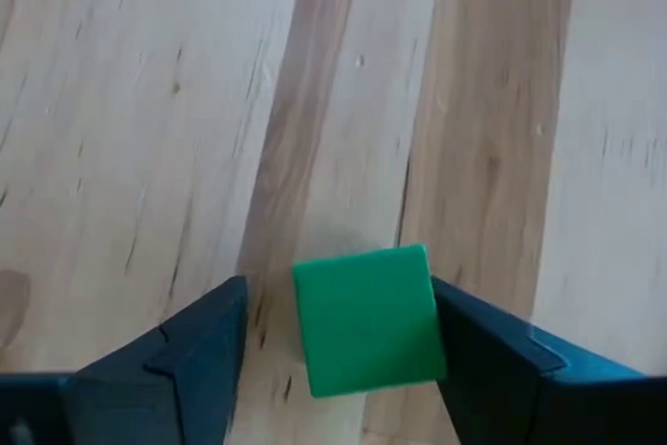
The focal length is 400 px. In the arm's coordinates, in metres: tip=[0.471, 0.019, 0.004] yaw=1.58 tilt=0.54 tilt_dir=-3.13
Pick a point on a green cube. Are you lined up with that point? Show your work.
Green cube: at (369, 318)
Spot straight below the gripper: (338, 291)
Gap right in the image ≈ 0.005 m
Gap up in the image ≈ -0.006 m
Image right, in the arm's axes = (cos(yaw), sin(yaw)) = (cos(1.58), sin(1.58)) = (-0.009, 1.000)
Image up, in the arm's axes = (-sin(yaw), cos(yaw)) = (-1.000, -0.009)
Move = gap right * image right + gap up * image up = 0.005 * (-0.009, 1.000) + (-0.006) * (-1.000, -0.009) = (0.006, 0.005) m
New position = tip + move = (0.471, 0.019) + (0.006, 0.005) = (0.477, 0.024) m
Distance to move = sqrt(0.006^2 + 0.005^2) = 0.008 m
Lined up (within 0.02 m)? 0.008 < 0.02, so yes
